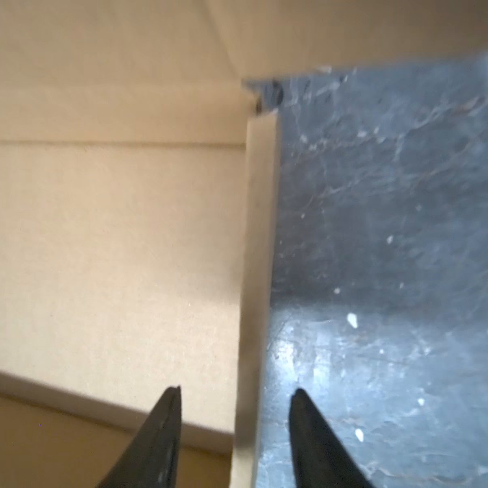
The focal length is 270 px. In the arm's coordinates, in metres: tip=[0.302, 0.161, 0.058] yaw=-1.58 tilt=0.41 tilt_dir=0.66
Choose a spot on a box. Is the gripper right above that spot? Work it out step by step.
Box: at (72, 146)
Spot straight below the gripper: (233, 401)
Error right in the image ≈ -0.099 m
Error up in the image ≈ 0.090 m
Image right, in the arm's axes = (cos(yaw), sin(yaw)) = (cos(-1.58), sin(-1.58)) = (-0.009, -1.000)
Image up, in the arm's axes = (-sin(yaw), cos(yaw)) = (1.000, -0.009)
Move = error right * image right + error up * image up = -0.099 * (-0.009, -1.000) + 0.090 * (1.000, -0.009) = (0.091, 0.098) m
Target = tip + move = (0.302, 0.161) + (0.091, 0.098) = (0.393, 0.259) m
Length of the move = sqrt(0.091^2 + 0.098^2) = 0.134 m
Lined up (within 0.02 m)? 0.134 >= 0.02, so no
